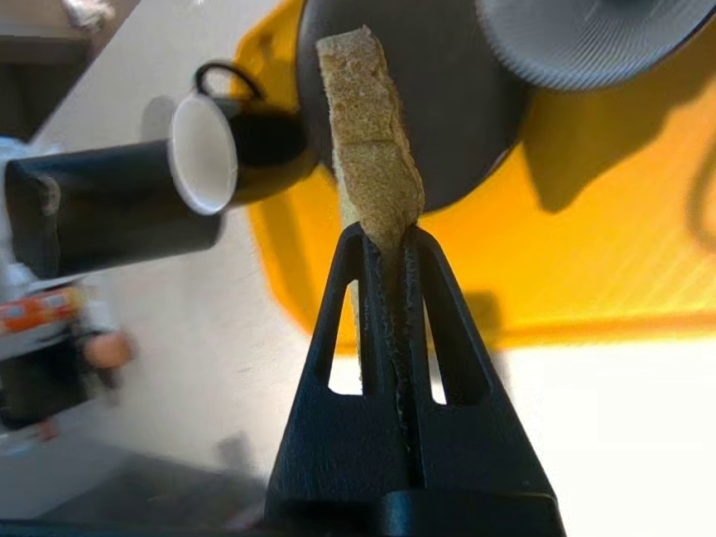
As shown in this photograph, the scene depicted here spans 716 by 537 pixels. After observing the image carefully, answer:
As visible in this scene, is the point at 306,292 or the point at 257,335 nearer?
the point at 306,292

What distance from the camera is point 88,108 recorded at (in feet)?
2.45

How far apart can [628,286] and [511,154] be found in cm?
10.6

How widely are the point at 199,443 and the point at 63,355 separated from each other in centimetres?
47.2

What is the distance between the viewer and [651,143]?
29.1cm

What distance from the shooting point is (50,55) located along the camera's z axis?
2067 millimetres

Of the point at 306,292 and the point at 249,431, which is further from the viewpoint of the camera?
the point at 249,431

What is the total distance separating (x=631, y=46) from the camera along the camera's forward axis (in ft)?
0.86

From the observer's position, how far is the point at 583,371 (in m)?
0.34

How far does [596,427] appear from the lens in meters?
0.35

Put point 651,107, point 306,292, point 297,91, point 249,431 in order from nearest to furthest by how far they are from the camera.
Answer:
point 651,107, point 297,91, point 306,292, point 249,431

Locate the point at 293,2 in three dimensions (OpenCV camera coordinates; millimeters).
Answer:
(-53, -218, 432)

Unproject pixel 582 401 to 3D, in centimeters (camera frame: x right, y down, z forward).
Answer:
(14.4, 8.5, 34.9)

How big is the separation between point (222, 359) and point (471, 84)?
1.478 feet

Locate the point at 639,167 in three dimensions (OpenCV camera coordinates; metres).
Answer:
(0.154, -0.055, 0.298)

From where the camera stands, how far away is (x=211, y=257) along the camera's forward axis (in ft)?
2.02

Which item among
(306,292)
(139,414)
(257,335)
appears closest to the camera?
(306,292)

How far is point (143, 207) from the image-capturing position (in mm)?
518

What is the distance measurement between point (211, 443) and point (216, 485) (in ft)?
0.21

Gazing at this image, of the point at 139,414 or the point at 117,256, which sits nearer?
the point at 117,256

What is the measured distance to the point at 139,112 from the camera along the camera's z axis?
0.65 metres

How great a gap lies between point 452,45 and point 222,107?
16.7 centimetres

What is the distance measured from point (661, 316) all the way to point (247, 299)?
0.40 metres
